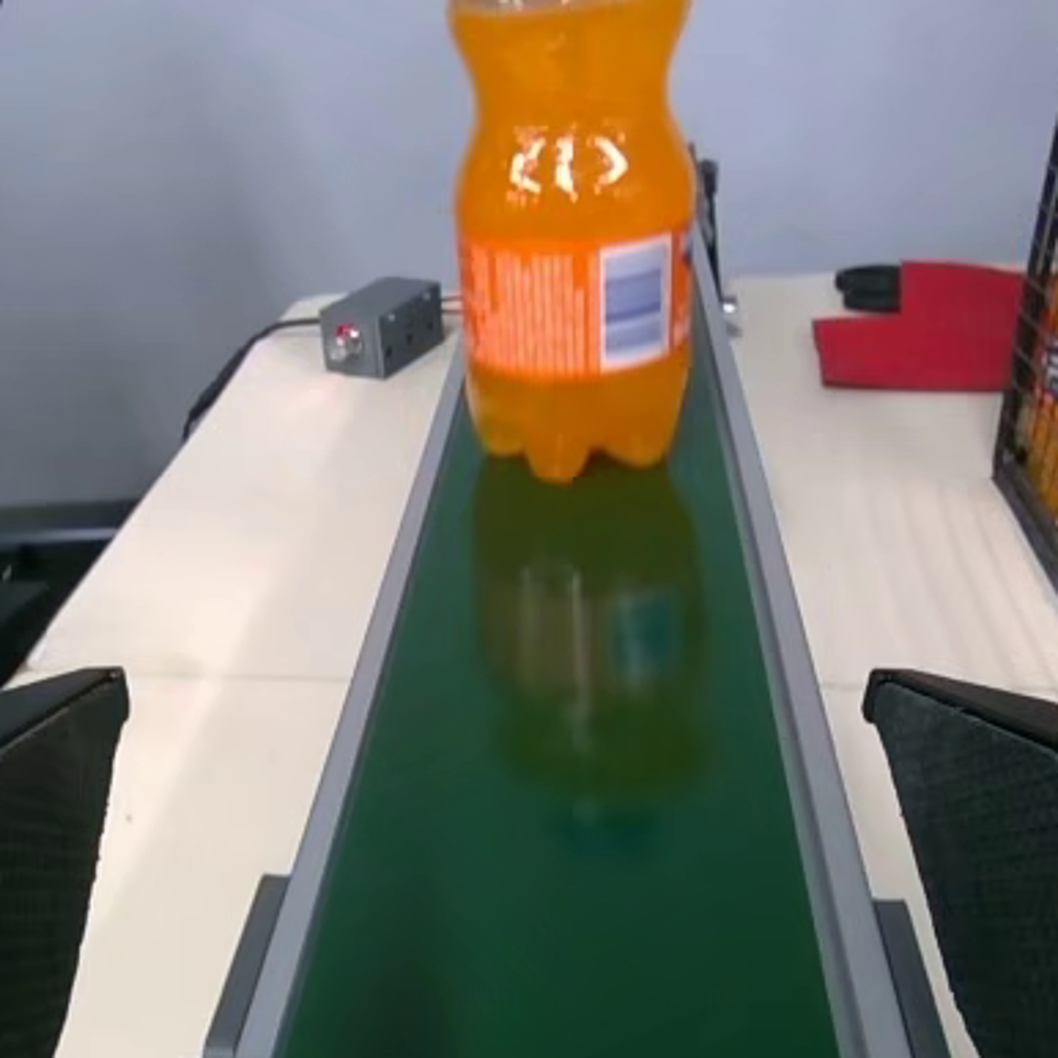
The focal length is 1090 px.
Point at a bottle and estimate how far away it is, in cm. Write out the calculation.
Location: (568, 212)
Edge pixels: (457, 226), (693, 217)
Apparent size = sqrt((693 - 457)^2 + (226 - 217)^2) = 236 px
Actual size ≈ 6.1 cm
Depth = focal length * actual size / apparent size = 1090 * 6.1 / 236 = 28.2 cm
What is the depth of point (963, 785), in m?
0.087
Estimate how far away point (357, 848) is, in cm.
19.2
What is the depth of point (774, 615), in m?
0.231
